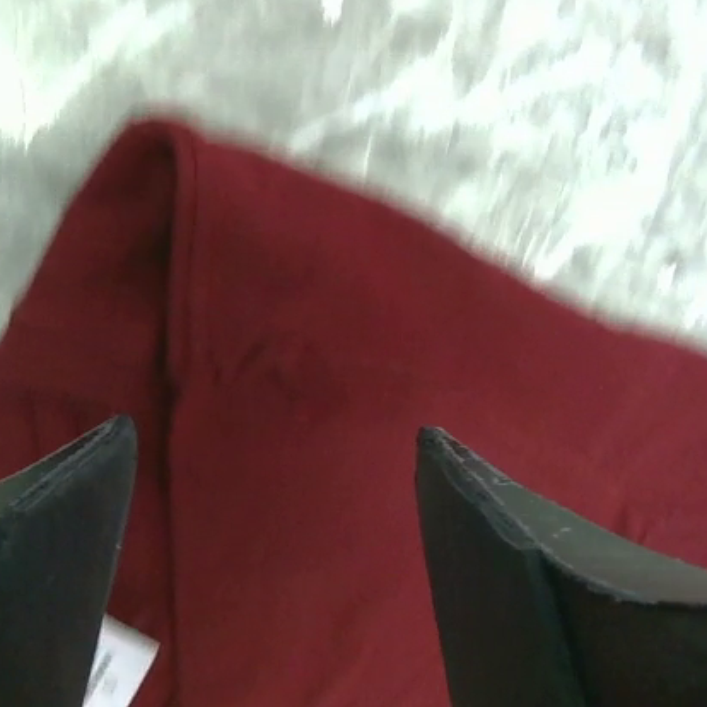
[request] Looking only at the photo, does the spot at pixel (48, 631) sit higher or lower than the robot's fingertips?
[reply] lower
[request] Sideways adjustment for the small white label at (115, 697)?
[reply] 0.049 m left
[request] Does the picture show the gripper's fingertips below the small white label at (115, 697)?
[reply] no
